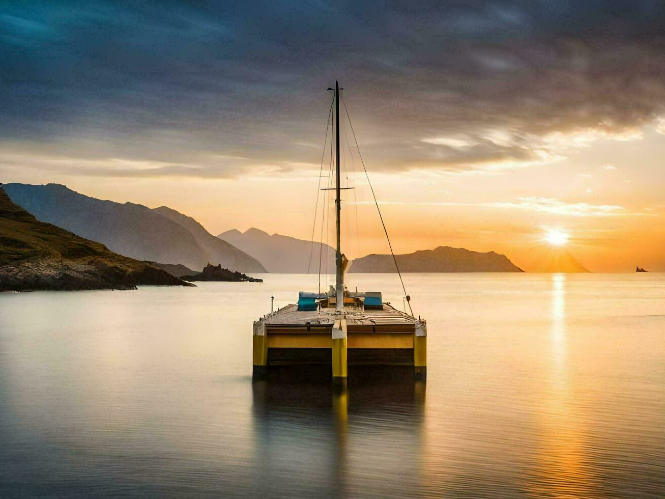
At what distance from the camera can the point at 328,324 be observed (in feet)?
70.1

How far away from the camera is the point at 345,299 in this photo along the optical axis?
3452 cm

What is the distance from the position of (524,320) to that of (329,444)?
159 feet

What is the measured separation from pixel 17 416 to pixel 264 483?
33.3 feet

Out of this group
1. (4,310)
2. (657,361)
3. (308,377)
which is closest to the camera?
(308,377)

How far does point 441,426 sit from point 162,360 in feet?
61.3

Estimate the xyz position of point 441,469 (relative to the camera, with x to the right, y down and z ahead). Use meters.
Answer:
(2.29, 4.63, 13.16)

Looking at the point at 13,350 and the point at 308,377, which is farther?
the point at 13,350

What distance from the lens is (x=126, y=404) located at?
2035 cm

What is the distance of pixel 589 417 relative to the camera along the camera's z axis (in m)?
18.6

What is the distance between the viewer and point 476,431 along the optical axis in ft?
54.3

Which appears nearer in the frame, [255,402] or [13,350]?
[255,402]

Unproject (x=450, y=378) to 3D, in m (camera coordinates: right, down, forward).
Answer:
(4.75, 5.22, 25.30)

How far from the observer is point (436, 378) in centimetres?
2523

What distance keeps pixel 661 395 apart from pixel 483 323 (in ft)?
107

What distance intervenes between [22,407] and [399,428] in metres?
12.0

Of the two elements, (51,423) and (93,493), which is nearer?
(93,493)

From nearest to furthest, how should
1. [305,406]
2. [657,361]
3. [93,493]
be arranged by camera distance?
[93,493] → [305,406] → [657,361]

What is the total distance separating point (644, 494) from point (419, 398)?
9.70 meters

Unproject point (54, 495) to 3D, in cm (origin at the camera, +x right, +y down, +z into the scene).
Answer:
(-506, 447, 1148)

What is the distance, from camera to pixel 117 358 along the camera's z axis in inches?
1279

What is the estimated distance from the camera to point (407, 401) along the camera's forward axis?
20.1 metres

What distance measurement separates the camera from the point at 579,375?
2725 centimetres
